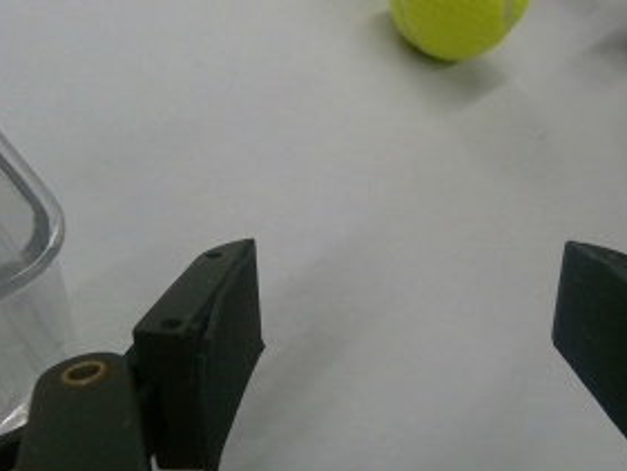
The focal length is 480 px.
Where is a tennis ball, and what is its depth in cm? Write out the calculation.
Position in the image: (451, 27)
Edges: (400, 30), (507, 30)
Apparent size = 507 - 400 = 107 px
Real size: about 4.9 cm
Depth = focal length * real size / apparent size = 480 * 4.9 / 107 = 22.0 cm
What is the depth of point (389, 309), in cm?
16.5
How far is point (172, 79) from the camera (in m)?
0.18
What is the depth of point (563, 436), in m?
0.16
